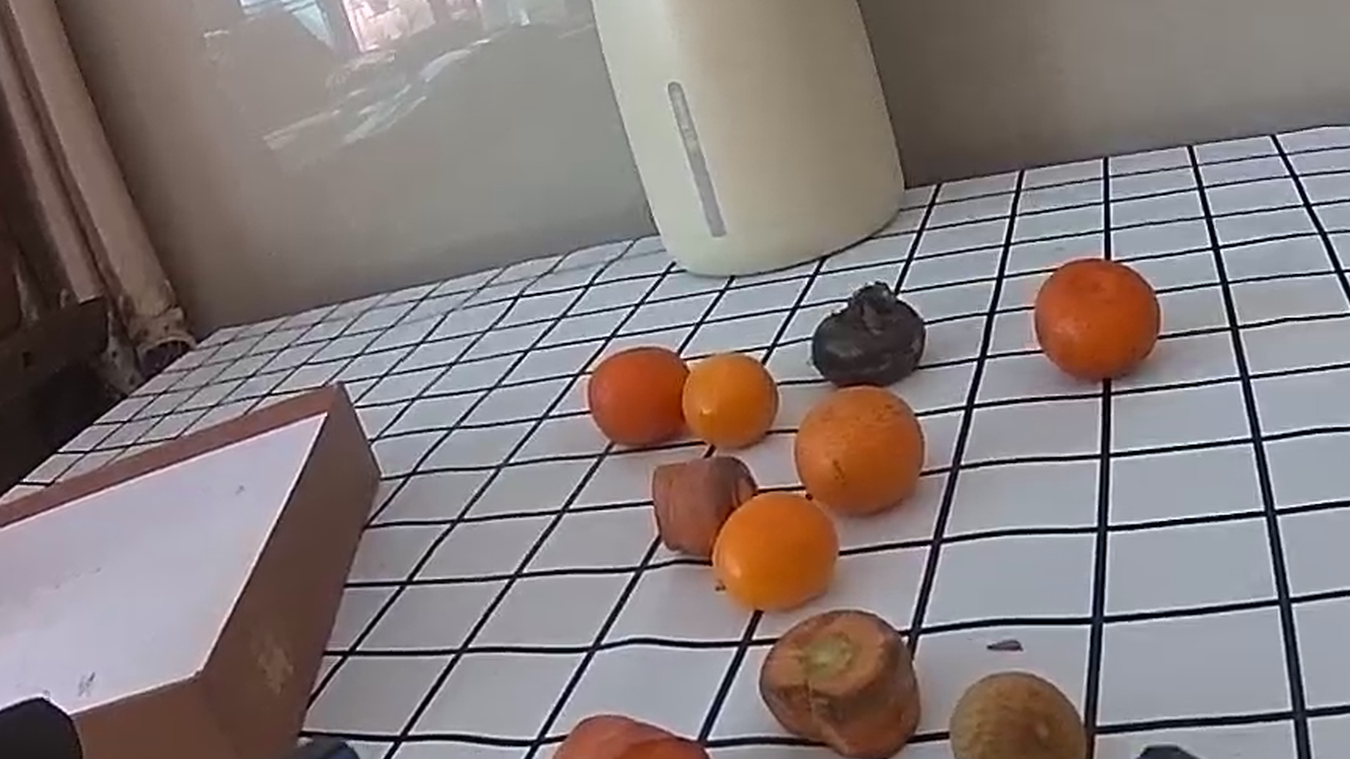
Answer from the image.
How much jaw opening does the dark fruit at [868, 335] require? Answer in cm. Around 4.2 centimeters, I'd say.
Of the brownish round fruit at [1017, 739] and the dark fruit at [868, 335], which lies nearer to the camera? That's the brownish round fruit.
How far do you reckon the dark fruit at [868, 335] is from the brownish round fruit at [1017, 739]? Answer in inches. It comes to 8.9 inches.
